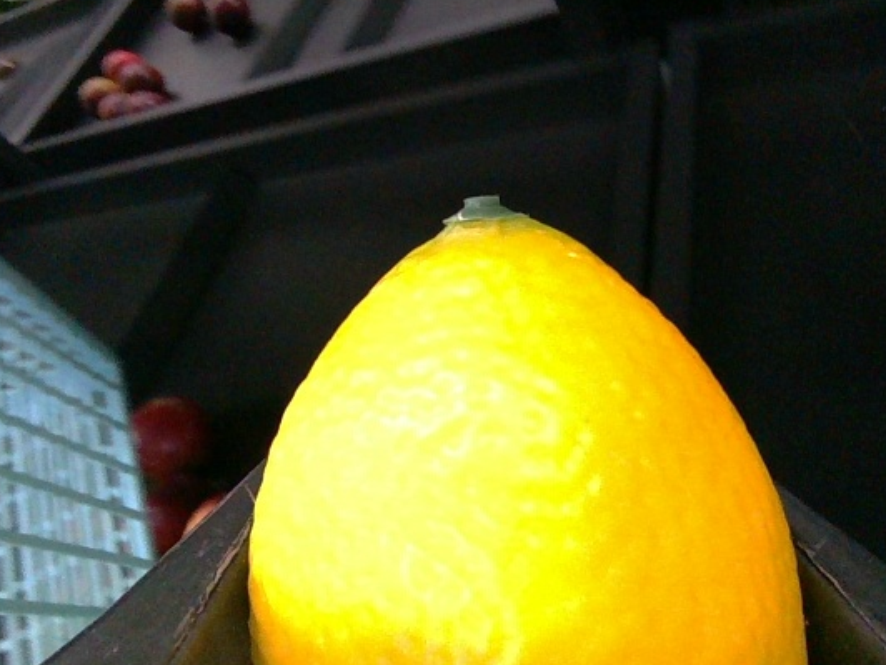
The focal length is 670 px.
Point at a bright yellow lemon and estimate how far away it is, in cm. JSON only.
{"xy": [527, 485], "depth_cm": 6.1}
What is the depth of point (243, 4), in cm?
125.9
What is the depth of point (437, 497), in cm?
6.2
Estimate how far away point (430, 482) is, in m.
0.062
